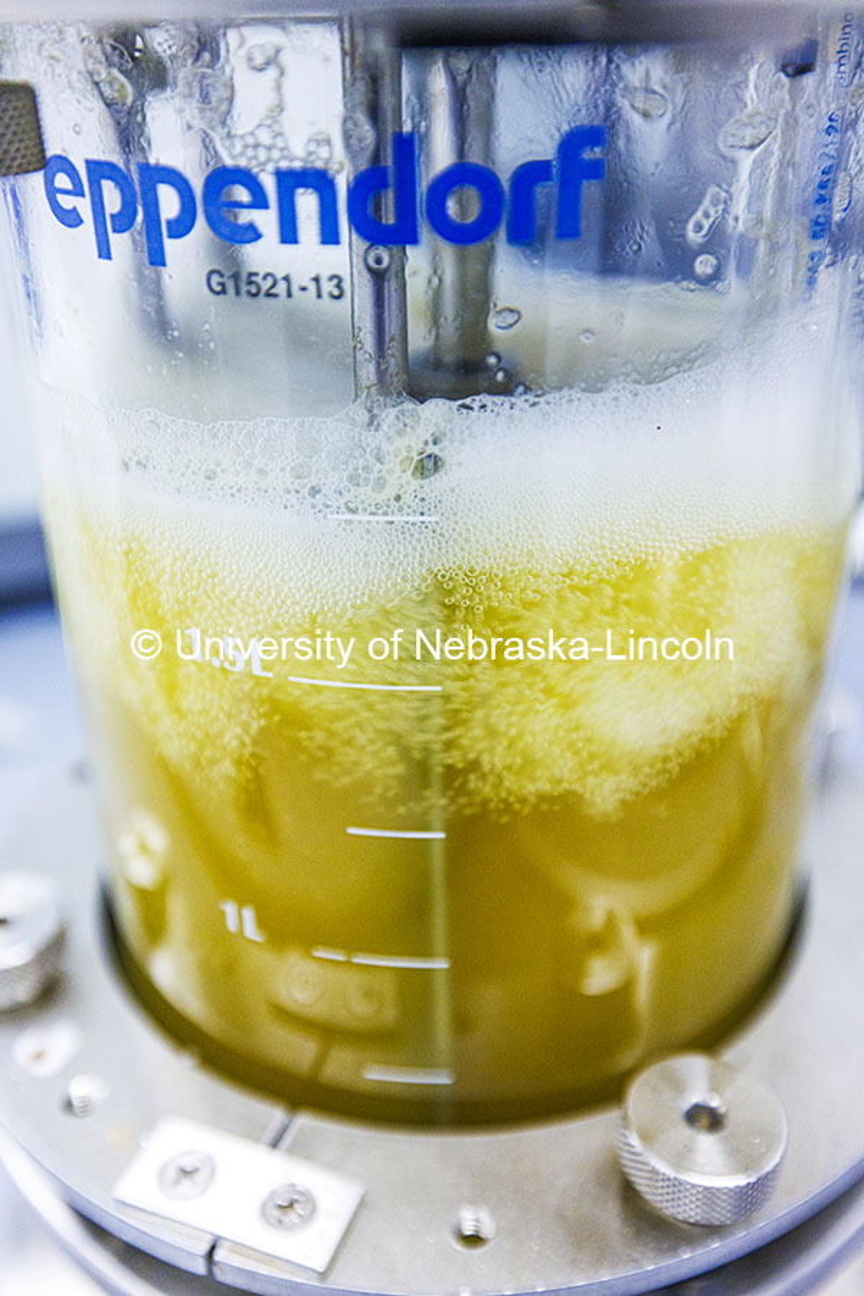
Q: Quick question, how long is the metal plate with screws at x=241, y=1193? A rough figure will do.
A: 4 centimetres
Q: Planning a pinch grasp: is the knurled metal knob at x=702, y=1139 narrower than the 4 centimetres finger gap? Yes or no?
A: yes
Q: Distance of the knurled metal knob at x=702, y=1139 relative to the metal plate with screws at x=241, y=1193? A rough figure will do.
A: 7 centimetres
